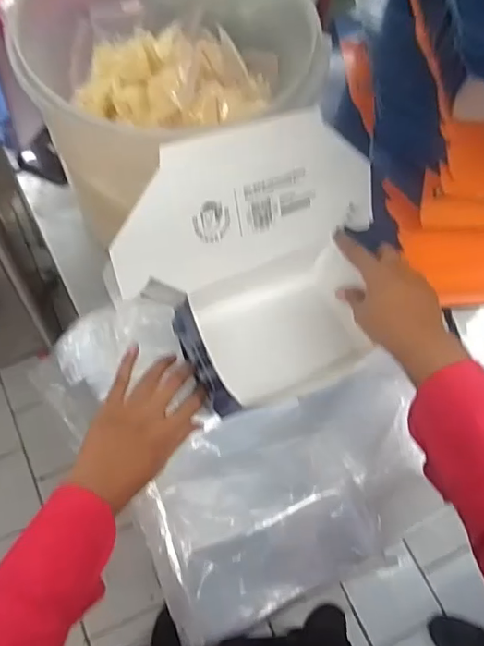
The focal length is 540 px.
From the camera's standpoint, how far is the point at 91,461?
45.2 cm

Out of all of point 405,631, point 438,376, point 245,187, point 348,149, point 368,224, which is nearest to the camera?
point 438,376

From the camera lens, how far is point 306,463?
0.549 m

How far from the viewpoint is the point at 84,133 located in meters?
0.500

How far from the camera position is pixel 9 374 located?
1.351 m

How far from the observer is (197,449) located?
1.836 feet

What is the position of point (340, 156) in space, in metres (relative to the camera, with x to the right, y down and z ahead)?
(0.093, -0.158, 0.539)

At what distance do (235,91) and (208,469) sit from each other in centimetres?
42.9

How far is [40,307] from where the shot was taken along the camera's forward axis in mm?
1138

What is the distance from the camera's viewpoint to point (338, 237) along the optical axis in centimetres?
56.0

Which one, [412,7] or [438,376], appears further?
[412,7]

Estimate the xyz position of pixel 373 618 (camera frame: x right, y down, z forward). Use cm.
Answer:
(30.7, 69.1, 124.2)

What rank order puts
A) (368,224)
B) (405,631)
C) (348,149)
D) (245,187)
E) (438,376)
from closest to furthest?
1. (438,376)
2. (245,187)
3. (348,149)
4. (368,224)
5. (405,631)

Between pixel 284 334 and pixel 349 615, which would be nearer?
pixel 284 334

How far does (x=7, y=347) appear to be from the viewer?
1351mm

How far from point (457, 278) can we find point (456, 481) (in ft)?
1.202

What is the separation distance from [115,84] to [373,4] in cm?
29.5

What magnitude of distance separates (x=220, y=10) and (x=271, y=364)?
0.453m

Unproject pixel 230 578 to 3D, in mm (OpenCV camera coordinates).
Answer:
(-11, 248, 510)

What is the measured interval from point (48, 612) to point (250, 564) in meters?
0.208

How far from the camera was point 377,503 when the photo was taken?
0.561 metres

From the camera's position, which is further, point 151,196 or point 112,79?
point 112,79

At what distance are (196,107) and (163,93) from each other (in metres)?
0.043
